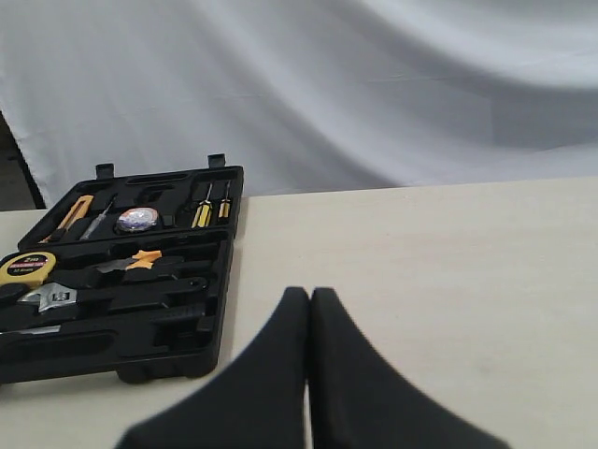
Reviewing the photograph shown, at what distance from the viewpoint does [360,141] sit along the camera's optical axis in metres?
1.081

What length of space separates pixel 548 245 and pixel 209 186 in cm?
46.6

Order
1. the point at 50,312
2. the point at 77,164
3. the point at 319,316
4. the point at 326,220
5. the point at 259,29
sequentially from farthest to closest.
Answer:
1. the point at 77,164
2. the point at 259,29
3. the point at 326,220
4. the point at 50,312
5. the point at 319,316

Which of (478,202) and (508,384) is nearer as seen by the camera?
(508,384)

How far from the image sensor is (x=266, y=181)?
115.4cm

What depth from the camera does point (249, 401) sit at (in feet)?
0.213

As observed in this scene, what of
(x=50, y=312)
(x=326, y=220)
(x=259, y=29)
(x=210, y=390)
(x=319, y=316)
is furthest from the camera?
(x=259, y=29)

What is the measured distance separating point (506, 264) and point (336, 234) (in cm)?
19.9

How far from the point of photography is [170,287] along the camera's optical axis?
1.573ft

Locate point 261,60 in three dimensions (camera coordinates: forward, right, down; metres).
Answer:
(1.015, -0.081, -0.318)

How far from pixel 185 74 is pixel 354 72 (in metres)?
0.381

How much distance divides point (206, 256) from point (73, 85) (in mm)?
778

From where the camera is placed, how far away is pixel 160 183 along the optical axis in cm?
73.2

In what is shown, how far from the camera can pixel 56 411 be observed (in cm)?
37.1

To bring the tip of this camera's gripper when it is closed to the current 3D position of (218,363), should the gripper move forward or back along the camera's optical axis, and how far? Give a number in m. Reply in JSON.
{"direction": "forward", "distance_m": 0.290}

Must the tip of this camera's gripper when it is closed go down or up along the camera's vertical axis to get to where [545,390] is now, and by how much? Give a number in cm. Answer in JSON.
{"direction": "down", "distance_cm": 10.6}

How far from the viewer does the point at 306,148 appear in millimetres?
1101

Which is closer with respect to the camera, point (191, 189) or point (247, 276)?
point (247, 276)

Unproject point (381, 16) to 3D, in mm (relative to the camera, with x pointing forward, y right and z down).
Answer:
(952, 172, -388)

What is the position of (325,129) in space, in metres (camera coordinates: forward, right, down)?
(1.075, 0.064, -0.177)

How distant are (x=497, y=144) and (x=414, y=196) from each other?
50.0 cm

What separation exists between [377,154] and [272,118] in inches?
10.37

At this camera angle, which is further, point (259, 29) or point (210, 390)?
point (259, 29)

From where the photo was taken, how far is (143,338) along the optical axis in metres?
0.412

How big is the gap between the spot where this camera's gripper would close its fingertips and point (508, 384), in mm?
308

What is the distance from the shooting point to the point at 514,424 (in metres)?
0.329

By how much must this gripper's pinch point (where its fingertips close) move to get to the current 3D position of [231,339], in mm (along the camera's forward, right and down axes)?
(316, -65, 93)
